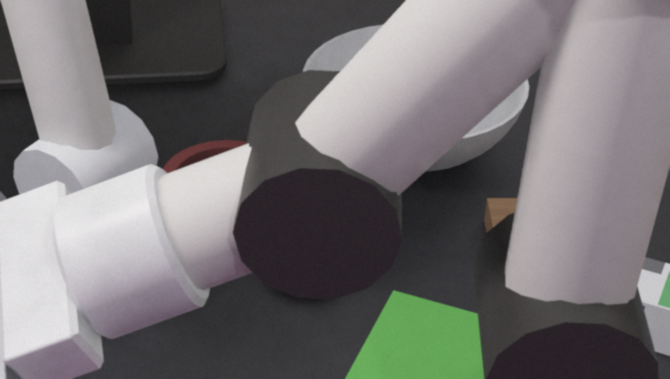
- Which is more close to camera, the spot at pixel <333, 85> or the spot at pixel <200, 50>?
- the spot at pixel <333, 85>
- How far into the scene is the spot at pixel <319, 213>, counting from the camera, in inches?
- 20.4 in
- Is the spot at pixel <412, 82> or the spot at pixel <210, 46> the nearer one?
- the spot at pixel <412, 82>
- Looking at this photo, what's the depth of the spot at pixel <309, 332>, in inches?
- 31.0 in
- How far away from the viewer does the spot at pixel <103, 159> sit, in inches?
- 28.5 in
